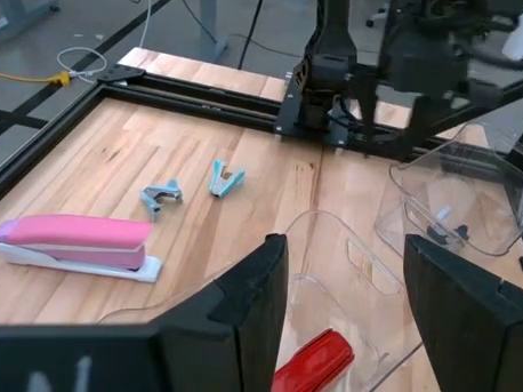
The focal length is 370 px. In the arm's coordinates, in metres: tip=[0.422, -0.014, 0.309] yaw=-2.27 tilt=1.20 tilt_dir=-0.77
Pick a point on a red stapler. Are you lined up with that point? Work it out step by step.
Red stapler: at (310, 373)
Going straight down, the gripper lands: below the image
Error right in the image ≈ 0.031 m
Error up in the image ≈ 0.072 m
Image right, in the arm's axes = (cos(yaw), sin(yaw)) = (cos(-2.27), sin(-2.27)) = (-0.644, -0.765)
Image up, in the arm's axes = (-sin(yaw), cos(yaw)) = (0.765, -0.644)
Move = error right * image right + error up * image up = 0.031 * (-0.644, -0.765) + 0.072 * (0.765, -0.644) = (0.035, -0.070) m
New position = tip + move = (0.422, -0.014) + (0.035, -0.070) = (0.457, -0.084) m
Length of the move = sqrt(0.035^2 + (-0.070)^2) = 0.078 m
Lined up (within 0.02 m)? 0.078 >= 0.02, so no
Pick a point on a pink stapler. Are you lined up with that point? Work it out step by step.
Pink stapler: at (69, 242)
Going straight down, the gripper lands: below the image
Error right in the image ≈ -0.221 m
Error up in the image ≈ 0.174 m
Image right, in the arm's axes = (cos(yaw), sin(yaw)) = (cos(-2.27), sin(-2.27)) = (-0.644, -0.765)
Image up, in the arm's axes = (-sin(yaw), cos(yaw)) = (0.765, -0.644)
Move = error right * image right + error up * image up = -0.221 * (-0.644, -0.765) + 0.174 * (0.765, -0.644) = (0.275, 0.057) m
New position = tip + move = (0.422, -0.014) + (0.275, 0.057) = (0.697, 0.043) m
Length of the move = sqrt(0.275^2 + 0.057^2) = 0.281 m
Lined up (within 0.02 m)? 0.281 >= 0.02, so no
